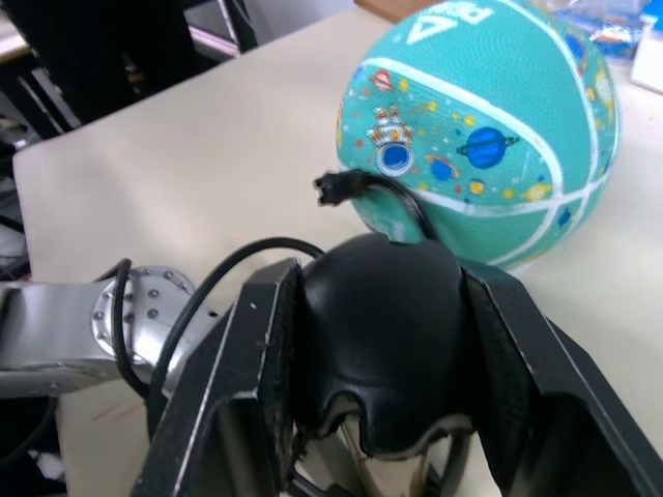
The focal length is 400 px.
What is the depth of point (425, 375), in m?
0.067
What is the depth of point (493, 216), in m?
0.211
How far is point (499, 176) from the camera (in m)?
0.198
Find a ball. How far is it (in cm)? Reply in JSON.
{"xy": [482, 104], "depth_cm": 19.0}
